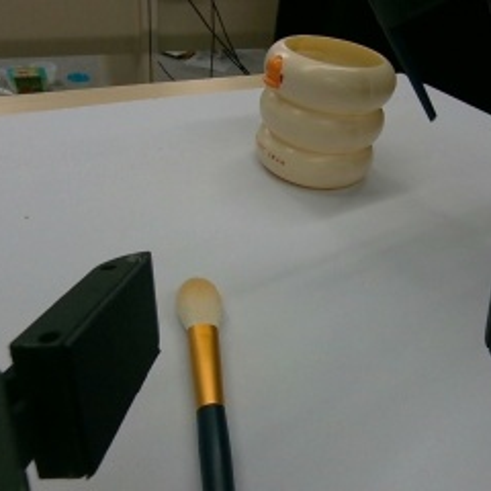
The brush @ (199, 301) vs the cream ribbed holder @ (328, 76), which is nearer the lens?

The brush is nearer the lens.

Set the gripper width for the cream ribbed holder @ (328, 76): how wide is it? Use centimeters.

Probably around 9.9 centimeters.

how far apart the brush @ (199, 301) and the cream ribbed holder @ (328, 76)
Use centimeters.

It comes to 18.0 centimeters.

